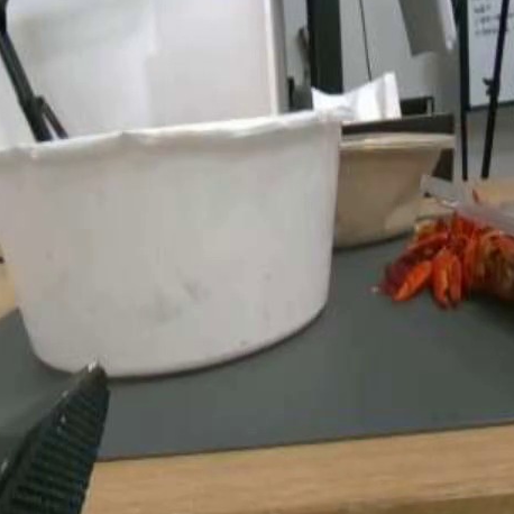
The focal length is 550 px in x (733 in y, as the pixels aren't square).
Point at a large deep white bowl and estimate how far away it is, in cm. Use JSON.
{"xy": [172, 244], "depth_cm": 25.8}
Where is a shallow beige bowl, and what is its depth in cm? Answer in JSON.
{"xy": [385, 187], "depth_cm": 47.1}
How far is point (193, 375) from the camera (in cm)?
27.7
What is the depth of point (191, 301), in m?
0.269
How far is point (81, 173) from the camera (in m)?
0.248
